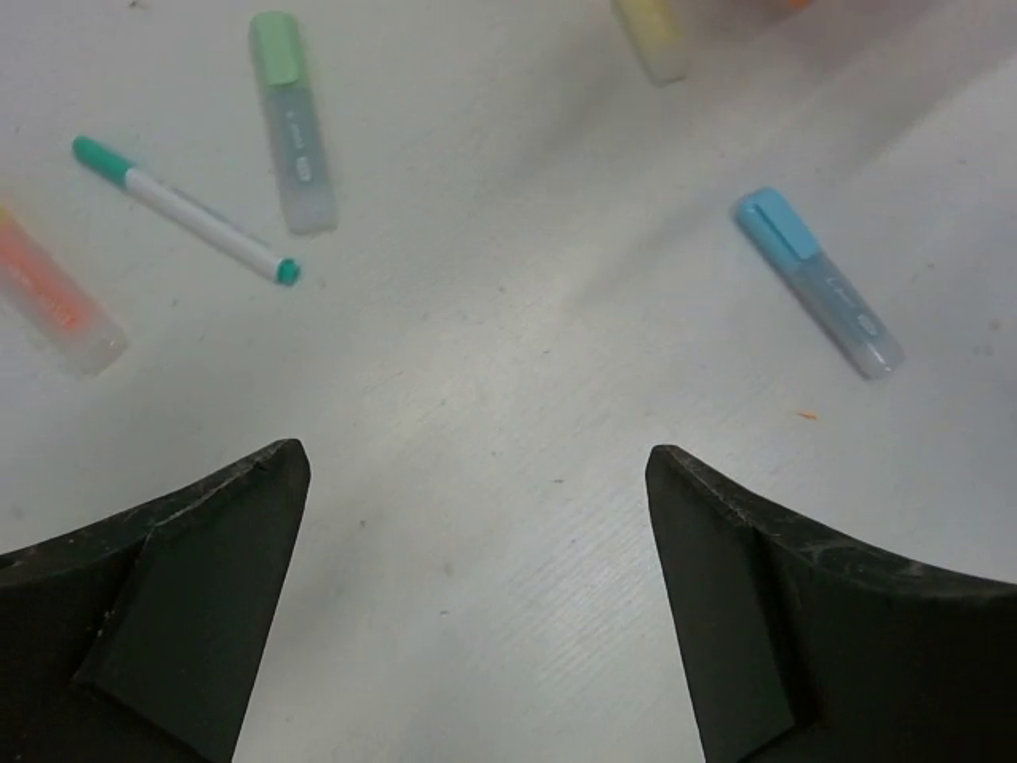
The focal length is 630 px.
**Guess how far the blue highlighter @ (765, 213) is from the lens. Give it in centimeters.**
32.5 centimeters

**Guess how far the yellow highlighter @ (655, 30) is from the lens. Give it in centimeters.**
34.4 centimeters

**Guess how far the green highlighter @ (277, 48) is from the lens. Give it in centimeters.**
30.8 centimeters

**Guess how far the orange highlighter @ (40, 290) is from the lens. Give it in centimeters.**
27.4 centimeters

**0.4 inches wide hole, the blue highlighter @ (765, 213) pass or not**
nope

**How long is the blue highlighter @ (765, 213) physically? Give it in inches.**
4.7 inches

